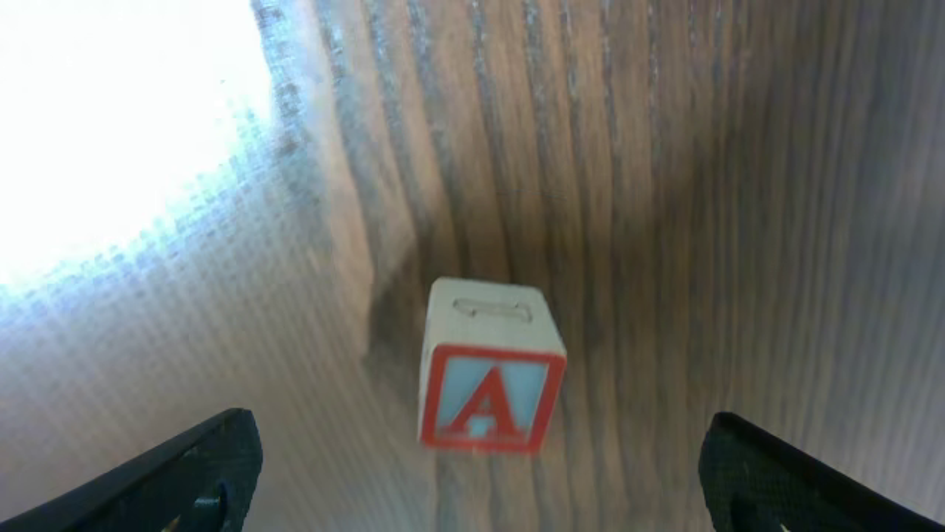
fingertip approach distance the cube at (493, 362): 14 mm.
